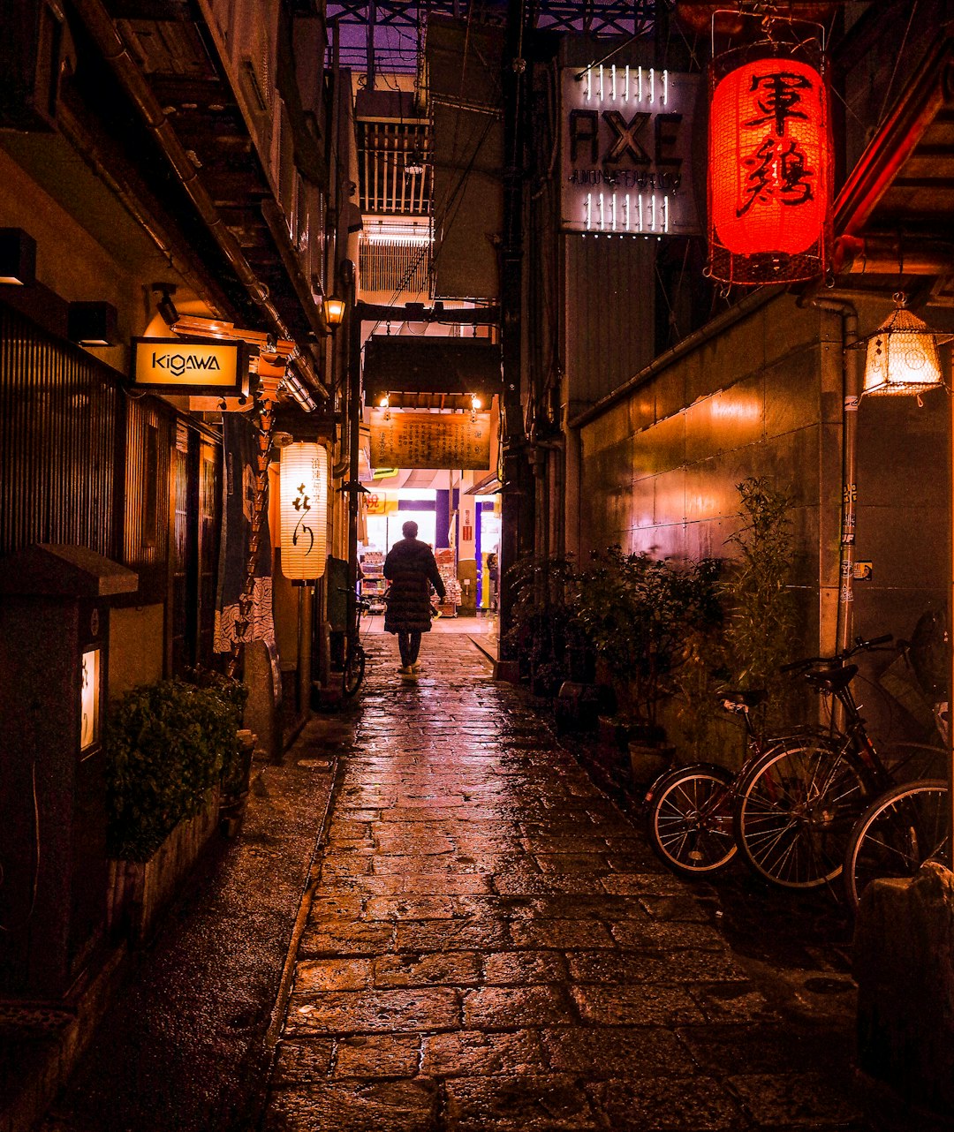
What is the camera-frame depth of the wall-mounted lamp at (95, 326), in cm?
569.1
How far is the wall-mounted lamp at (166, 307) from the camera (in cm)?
809.4
